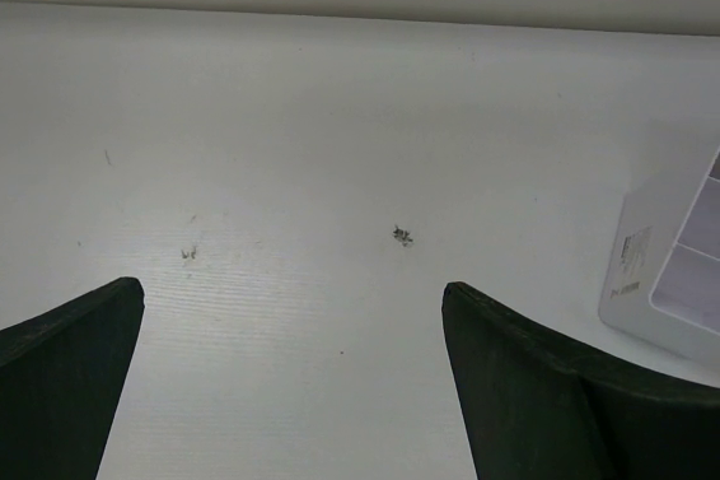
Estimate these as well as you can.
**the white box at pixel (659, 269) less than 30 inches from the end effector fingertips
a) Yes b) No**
a) Yes

